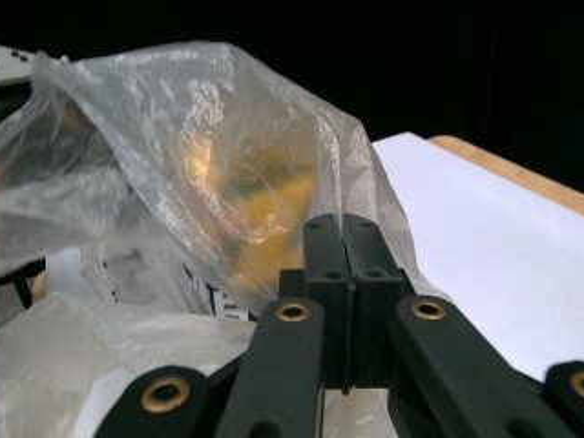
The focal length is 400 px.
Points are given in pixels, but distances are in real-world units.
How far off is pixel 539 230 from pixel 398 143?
0.242 metres

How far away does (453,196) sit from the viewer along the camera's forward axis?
17.81 inches

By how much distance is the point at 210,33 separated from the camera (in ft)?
3.561

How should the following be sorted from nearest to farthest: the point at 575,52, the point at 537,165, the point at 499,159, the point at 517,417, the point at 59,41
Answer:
1. the point at 517,417
2. the point at 499,159
3. the point at 59,41
4. the point at 575,52
5. the point at 537,165

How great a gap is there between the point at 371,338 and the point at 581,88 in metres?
1.538

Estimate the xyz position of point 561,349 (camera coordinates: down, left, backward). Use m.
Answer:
(0.095, -0.196, -0.281)

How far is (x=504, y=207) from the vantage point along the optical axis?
0.426 metres

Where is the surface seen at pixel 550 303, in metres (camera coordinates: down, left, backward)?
(0.069, -0.210, -0.315)

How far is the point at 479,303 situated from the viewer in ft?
1.057

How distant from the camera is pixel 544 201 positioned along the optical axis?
1.400 ft

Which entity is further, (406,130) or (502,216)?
(406,130)

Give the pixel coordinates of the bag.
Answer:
(192, 135)

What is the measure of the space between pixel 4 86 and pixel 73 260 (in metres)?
0.218

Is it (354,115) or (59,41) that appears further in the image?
(354,115)

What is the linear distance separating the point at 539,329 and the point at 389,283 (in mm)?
287

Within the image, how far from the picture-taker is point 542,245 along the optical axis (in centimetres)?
37.0

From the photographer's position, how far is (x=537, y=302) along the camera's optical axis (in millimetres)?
317

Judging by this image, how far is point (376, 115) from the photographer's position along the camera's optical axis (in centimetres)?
141.6
